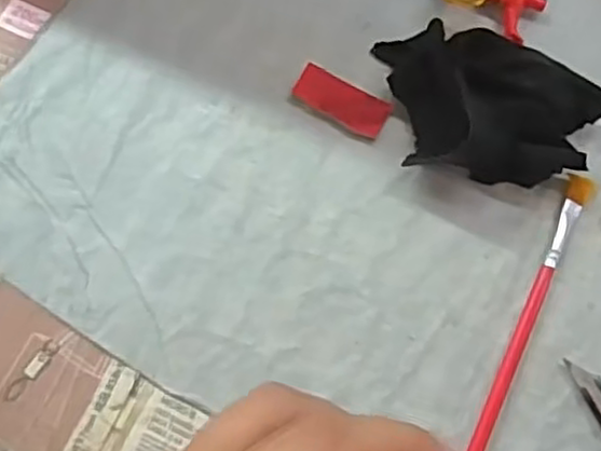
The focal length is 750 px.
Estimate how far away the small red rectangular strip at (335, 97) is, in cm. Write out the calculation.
Opposite edges: (296, 80), (384, 126)
Actual size ≈ 4.5 cm
Size in pixels = √((384 - 296)² + (126 - 80)²) = 99 px
Distance from the camera = focal length · actual size / size in pixels = 750 · 4.5 / 99 = 34.1 cm
